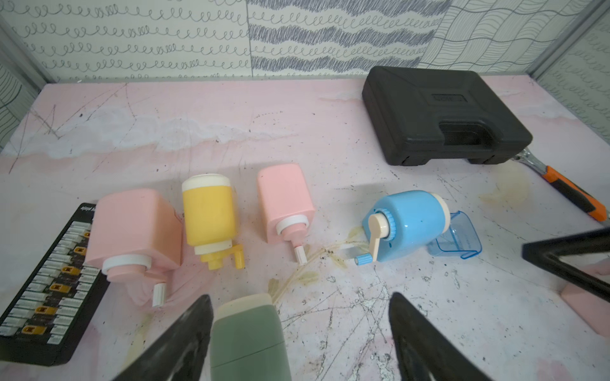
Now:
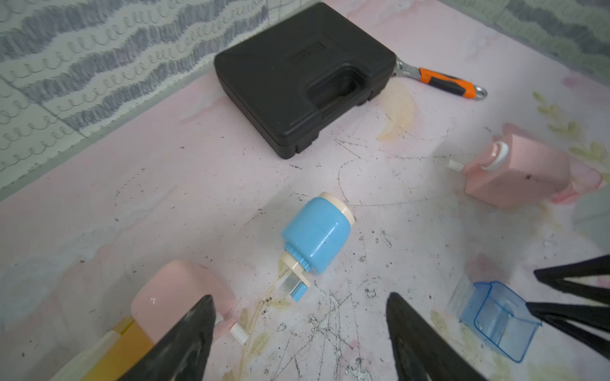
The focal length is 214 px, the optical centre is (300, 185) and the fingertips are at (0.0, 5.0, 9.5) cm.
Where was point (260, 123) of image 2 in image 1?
[387, 125]
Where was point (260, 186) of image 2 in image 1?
[359, 171]
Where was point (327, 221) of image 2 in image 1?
[429, 209]
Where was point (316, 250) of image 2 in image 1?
[411, 224]
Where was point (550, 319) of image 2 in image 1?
out of view
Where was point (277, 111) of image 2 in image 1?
[409, 122]
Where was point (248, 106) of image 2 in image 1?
[385, 108]
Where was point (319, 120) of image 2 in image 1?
[440, 147]
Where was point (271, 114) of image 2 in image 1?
[403, 121]
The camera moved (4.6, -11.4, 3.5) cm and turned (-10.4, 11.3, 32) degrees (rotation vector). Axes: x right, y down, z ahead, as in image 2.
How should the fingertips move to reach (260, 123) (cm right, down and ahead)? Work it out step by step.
Match in image 1: (387, 125)
Lens distortion: small
Without the rotation = (387, 125) rotated by (10.4, -11.3, -32) degrees = (291, 58)
Shift in y = 58 - 123 = -65 px
Pixels from centre = 58 - 185 = -127 px
Depth = (focal length × move down - pixels from centre × move ahead) / shift = (214 × (-11.4) - (-127) × 3.5) / (-65) = (-2439.6 - (-444.5)) / (-65) = -1995.1 / (-65) = 30.7 cm
Right of the camera ≈ -5.8 cm
Down from the camera ≈ -8.3 cm
From the fingertips = (right, down, depth) - fingertips = (-5.8, -8.3, 30.7) - (0.0, 5.0, 9.5) = (-5.8, -13.3, 21.2) cm
Would the fingertips close on that exact spot? no
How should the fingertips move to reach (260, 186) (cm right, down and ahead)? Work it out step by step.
Match in image 1: (359, 171)
Lens distortion: small
Without the rotation = (359, 171) rotated by (10.4, -11.3, -32) degrees = (292, 116)
Shift in y = 116 - 186 = -70 px
Pixels from centre = 116 - 185 = -69 px
Depth = (focal length × move down - pixels from centre × move ahead) / shift = (214 × (-11.4) - (-69) × 3.5) / (-70) = (-2439.6 - (-241.5)) / (-70) = -2198.1 / (-70) = 31.4 cm
Right of the camera ≈ -5.9 cm
Down from the camera ≈ 0.3 cm
From the fingertips = (right, down, depth) - fingertips = (-5.9, 0.3, 31.4) - (0.0, 5.0, 9.5) = (-5.9, -4.7, 21.9) cm
Would the fingertips close on that exact spot? no
